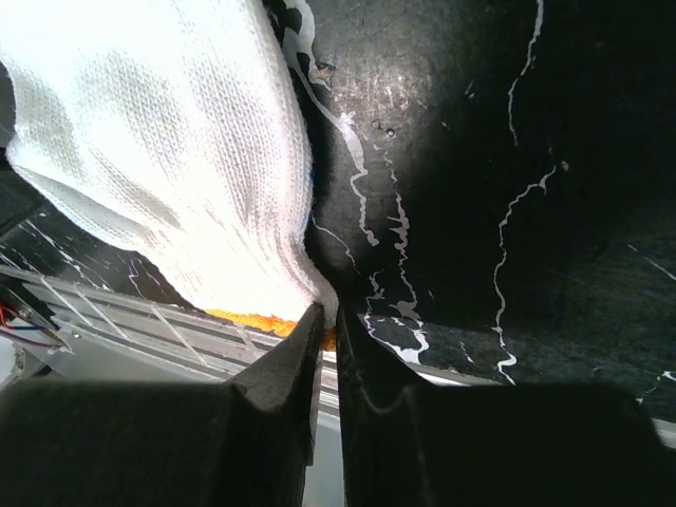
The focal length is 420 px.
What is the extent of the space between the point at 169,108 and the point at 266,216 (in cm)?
3.7

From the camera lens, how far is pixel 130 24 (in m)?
0.097

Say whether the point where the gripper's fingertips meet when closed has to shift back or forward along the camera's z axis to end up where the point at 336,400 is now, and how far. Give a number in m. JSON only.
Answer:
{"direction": "forward", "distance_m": 0.081}

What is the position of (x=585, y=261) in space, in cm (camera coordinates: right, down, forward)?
(5.6, 0.1, 9.3)

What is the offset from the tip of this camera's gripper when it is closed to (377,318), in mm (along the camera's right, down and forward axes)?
(16, 2, 0)

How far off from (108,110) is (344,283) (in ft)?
0.284

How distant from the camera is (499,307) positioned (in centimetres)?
11.7

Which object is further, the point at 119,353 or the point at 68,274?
the point at 119,353

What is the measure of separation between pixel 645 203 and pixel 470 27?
47mm

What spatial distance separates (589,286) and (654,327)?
1.9 cm

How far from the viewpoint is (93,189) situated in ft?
0.428

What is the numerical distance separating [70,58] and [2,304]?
16.70 inches

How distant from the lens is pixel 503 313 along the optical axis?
0.118 m

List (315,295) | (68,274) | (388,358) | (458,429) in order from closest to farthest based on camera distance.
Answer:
(458,429), (388,358), (315,295), (68,274)

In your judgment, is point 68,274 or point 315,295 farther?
point 68,274

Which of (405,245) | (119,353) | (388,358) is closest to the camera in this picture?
(388,358)

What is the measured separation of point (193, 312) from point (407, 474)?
0.214 meters

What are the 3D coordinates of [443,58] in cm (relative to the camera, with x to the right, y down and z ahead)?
(1.9, -3.7, 7.6)

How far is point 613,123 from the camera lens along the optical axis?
71 mm

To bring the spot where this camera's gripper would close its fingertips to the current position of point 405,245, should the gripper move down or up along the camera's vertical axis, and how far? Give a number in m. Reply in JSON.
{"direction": "up", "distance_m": 0.023}

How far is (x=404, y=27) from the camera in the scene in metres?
0.075

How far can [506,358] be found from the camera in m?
0.133

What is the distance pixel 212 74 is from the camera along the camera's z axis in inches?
3.75

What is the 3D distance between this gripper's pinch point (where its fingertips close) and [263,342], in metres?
0.079

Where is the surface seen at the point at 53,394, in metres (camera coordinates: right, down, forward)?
(-0.023, 0.011, 0.032)

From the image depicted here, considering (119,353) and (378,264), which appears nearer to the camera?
(378,264)

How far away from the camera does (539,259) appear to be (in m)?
0.099
